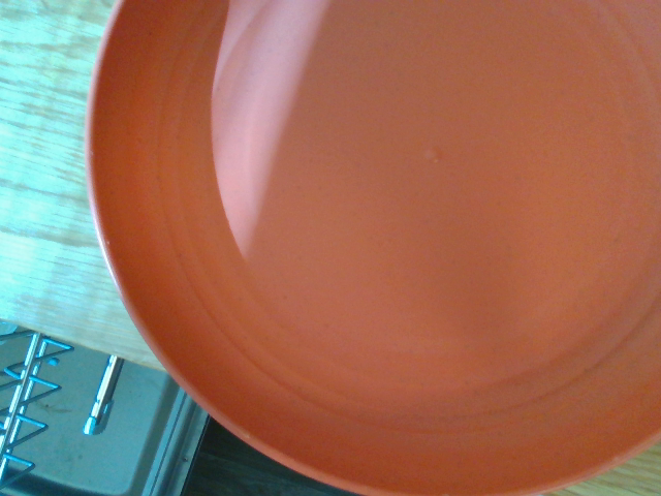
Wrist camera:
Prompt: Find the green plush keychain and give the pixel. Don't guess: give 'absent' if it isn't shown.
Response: absent

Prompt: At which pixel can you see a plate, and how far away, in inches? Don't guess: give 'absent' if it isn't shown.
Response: 413,238, 7.7 in

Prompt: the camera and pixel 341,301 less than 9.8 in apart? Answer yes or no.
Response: Yes

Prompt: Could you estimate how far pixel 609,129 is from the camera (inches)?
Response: 7.7 in

